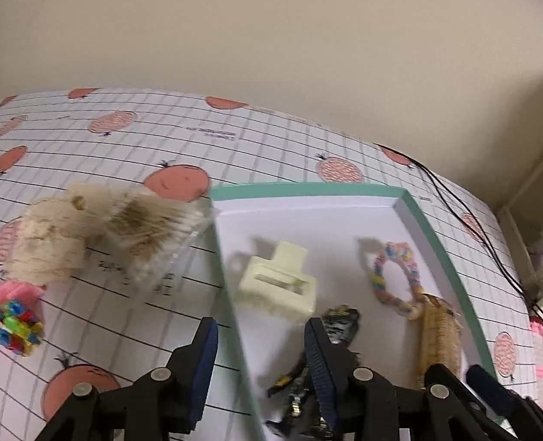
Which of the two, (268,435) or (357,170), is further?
(357,170)

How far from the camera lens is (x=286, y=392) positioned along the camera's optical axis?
0.150m

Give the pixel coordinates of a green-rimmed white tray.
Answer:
(303, 219)

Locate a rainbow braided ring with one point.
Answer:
(394, 280)

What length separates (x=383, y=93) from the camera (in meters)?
0.400

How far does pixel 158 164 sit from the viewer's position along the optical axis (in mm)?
270

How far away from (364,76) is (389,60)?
0.056 meters

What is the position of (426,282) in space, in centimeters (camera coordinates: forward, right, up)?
(24.4, 16.7, -6.1)

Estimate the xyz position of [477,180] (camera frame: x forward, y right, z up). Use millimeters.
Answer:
(457, 455, 108)

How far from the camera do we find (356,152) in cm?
37.6

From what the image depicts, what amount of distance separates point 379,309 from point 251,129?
0.275m

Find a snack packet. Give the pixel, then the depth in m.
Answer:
[437, 336], 0.176 m

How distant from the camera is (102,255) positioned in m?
0.187

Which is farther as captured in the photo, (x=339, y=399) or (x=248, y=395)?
(x=248, y=395)

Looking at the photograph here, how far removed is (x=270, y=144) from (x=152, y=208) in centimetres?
19.5

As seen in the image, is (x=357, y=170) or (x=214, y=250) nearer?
(x=214, y=250)

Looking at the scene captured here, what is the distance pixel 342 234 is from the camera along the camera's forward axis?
0.254 m

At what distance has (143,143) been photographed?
0.951ft

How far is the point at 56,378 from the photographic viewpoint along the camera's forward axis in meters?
0.115

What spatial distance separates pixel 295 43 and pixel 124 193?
1.175ft
